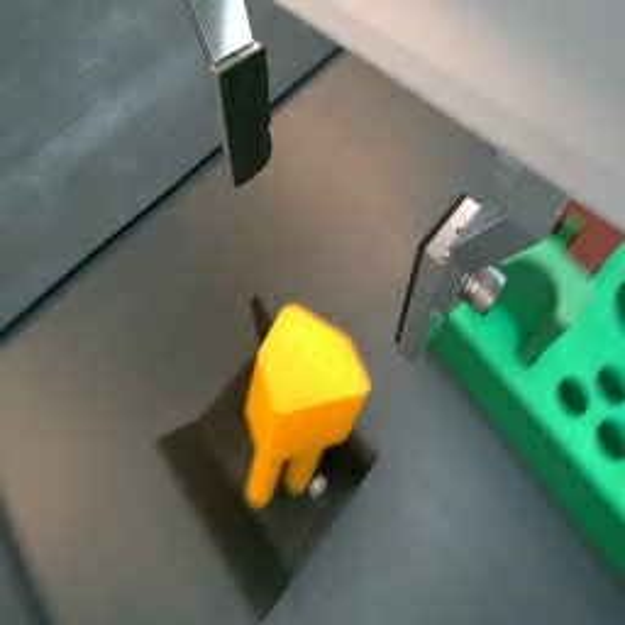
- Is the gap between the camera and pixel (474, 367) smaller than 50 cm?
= yes
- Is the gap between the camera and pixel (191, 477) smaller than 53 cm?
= yes
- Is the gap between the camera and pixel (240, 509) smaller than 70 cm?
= yes
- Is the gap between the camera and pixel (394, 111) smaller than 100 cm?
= yes
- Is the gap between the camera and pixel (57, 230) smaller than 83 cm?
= yes
